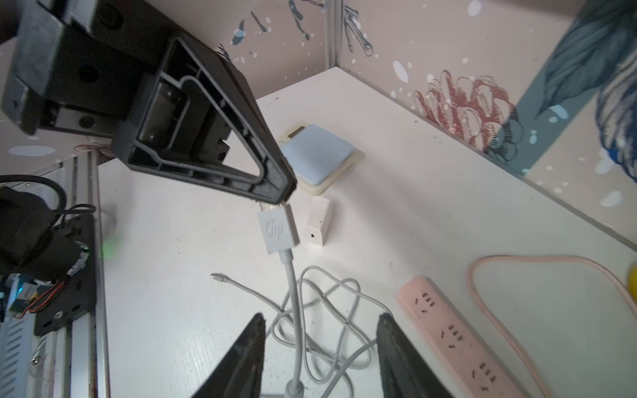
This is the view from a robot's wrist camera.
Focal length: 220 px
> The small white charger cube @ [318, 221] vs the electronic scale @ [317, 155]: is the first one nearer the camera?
Yes.
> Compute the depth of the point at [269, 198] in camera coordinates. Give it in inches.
4.2 in.
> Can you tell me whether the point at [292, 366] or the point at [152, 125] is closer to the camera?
The point at [152, 125].
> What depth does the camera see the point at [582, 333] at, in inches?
11.2 in.
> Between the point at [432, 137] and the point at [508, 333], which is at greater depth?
The point at [432, 137].
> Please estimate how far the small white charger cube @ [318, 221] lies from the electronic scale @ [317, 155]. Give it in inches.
6.3 in.
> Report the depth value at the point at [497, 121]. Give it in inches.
18.4 in.
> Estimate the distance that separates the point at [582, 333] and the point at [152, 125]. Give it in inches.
19.3 in.
